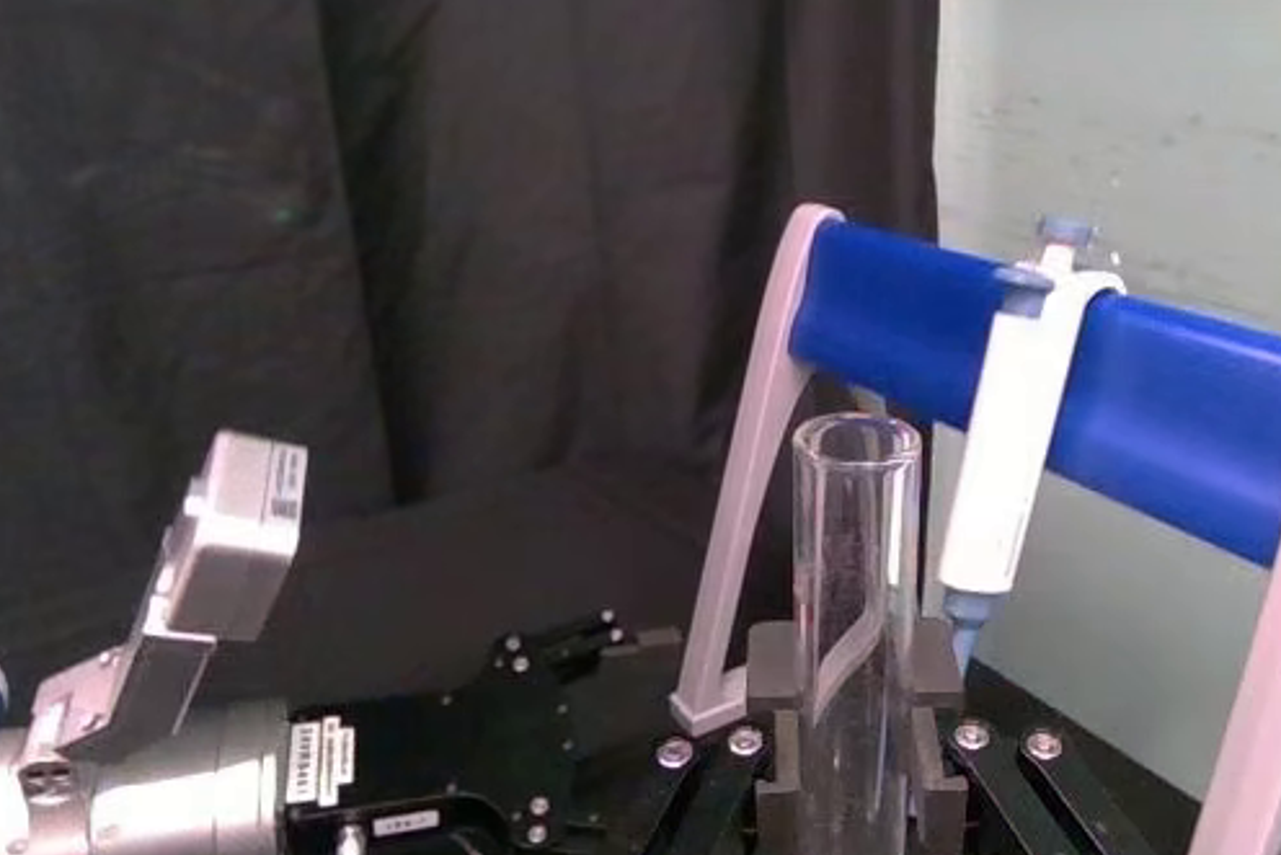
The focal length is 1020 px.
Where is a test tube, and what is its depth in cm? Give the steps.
Location: (850, 768)
Edges: (799, 639), (910, 639)
Size in pixels = 910 − 799 = 111 px
Real size ≈ 1.6 cm
Depth = focal length × real size ÷ size in pixels = 1020 × 1.6 ÷ 111 = 14.7 cm
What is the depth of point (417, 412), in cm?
78.7
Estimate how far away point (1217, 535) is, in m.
0.32
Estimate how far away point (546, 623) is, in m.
0.64
